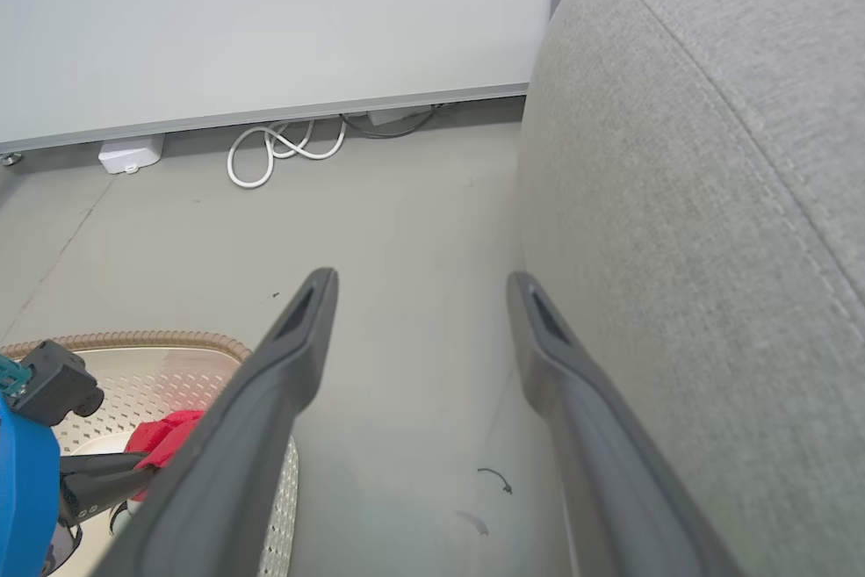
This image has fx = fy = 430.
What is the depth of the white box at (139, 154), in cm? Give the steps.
Actual size: about 9.9 cm
Endpoints: (99, 159), (161, 152)
Apparent size = sqrt((161 - 99)^2 + (159 - 152)^2) = 62 px
Distance = focal length * actual size / apparent size = 430 * 9.9 / 62 = 68.7 cm
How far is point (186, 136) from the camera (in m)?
0.773
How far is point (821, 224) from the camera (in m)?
0.111
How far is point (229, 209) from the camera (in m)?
0.637
